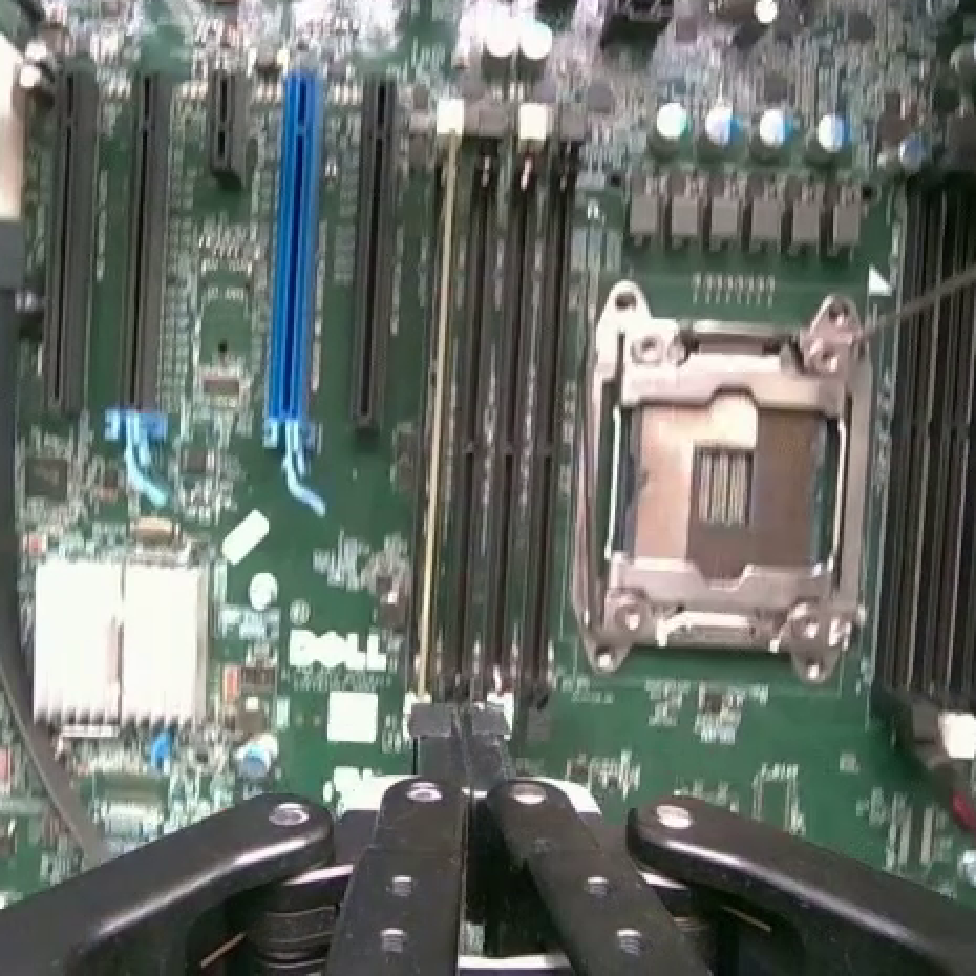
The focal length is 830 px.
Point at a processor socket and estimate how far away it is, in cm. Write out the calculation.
Pixel: (723, 462)
Edges: (714, 646), (730, 324)
Apparent size = √((730 − 714)² + (646 − 324)²) = 322 px
True size ≈ 8.5 cm
Distance from the camera = focal length × true size / apparent size = 830 × 8.5 / 322 = 21.9 cm
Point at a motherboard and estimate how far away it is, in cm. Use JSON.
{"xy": [471, 362], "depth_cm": 21.9}
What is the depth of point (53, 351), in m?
0.22
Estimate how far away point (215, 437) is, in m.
0.23
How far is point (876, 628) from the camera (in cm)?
22.0
